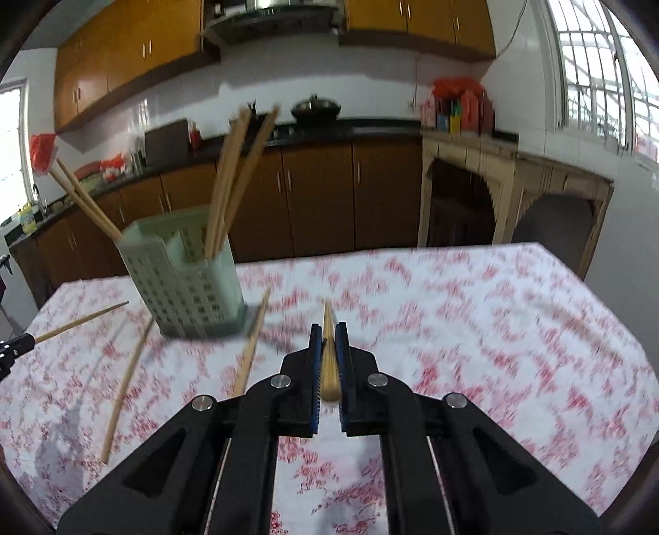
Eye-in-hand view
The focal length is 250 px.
how far away is the point at (425, 173) from the camera in this shot
(in feet) A rough figure will do. I'd say 4 feet.
How far from the camera would you say the point at (427, 158) is? (in feet) A rough figure will do. The depth is 4 feet.
Let me know the depth of the point at (434, 328). (in feet) A rough figure will do. Around 1 foot.
